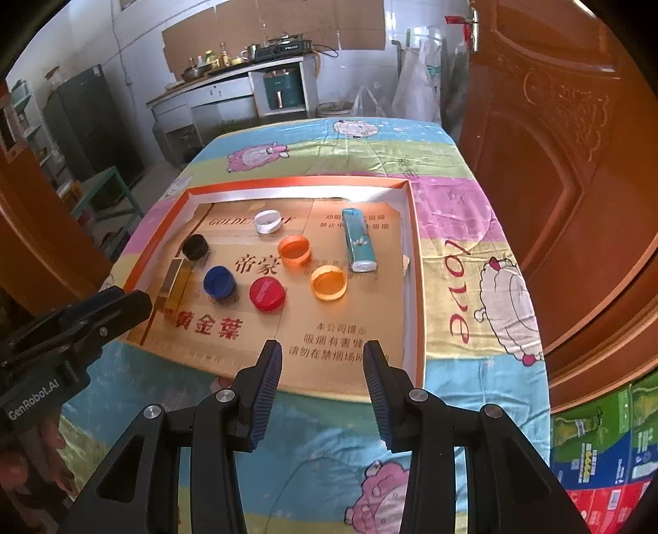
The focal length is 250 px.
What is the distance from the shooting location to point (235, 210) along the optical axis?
0.311 m

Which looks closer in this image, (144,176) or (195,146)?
(195,146)

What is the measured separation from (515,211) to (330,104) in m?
1.626

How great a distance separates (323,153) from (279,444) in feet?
1.288

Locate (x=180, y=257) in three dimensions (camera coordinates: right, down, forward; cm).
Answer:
(-16.7, -2.8, 26.2)

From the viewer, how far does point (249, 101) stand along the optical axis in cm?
147.2

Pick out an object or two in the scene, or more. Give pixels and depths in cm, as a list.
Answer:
- tray [414,288]: 19.7 cm
- lighter [359,240]: 23.1 cm

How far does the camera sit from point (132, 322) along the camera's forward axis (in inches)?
4.51

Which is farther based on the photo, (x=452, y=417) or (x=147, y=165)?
(x=147, y=165)

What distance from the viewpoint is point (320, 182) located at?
28.0 centimetres

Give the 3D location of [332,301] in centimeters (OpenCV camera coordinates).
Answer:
(0.6, 1.7, 21.4)

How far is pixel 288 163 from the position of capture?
37.1cm

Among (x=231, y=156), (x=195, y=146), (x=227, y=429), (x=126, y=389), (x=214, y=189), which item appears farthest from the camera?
(x=195, y=146)

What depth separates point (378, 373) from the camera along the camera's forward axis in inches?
3.65

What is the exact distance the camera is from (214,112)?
1512 mm

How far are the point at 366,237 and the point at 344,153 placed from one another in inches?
8.38

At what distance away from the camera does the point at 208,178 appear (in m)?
0.386

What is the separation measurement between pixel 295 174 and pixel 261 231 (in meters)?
0.130
